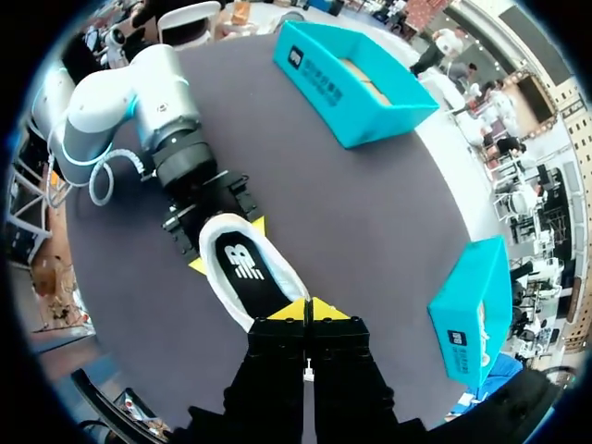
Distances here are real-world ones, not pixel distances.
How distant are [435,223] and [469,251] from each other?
17.3 cm

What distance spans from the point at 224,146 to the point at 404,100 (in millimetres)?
516

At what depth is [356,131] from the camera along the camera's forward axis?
0.34 meters

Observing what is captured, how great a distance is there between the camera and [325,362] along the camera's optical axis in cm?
6.5

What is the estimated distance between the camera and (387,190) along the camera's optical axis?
40.1 centimetres

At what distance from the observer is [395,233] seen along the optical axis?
38.2 cm

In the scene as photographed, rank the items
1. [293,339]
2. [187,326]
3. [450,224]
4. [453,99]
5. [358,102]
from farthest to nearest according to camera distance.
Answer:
[453,99]
[450,224]
[358,102]
[187,326]
[293,339]

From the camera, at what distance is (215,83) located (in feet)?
1.07

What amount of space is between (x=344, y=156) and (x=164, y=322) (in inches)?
17.89

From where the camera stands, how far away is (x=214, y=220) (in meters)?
0.17

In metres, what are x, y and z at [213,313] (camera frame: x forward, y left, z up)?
(0.247, 0.145, -0.129)

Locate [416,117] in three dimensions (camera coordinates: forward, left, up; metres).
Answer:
(0.369, -0.262, 0.270)

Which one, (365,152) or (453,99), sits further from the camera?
(453,99)

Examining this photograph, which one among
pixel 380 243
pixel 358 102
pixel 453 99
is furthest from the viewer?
pixel 453 99

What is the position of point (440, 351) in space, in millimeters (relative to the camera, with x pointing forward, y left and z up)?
(369, -367, -349)

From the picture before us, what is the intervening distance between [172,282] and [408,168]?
56.5 cm

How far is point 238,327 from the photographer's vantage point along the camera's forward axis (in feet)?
0.83

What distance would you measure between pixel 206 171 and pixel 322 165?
0.758ft

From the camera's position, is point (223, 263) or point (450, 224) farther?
point (450, 224)

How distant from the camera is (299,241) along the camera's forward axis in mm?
314

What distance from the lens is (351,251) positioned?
0.34 meters

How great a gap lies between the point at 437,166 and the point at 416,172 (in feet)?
0.44

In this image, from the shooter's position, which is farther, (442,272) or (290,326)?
(442,272)
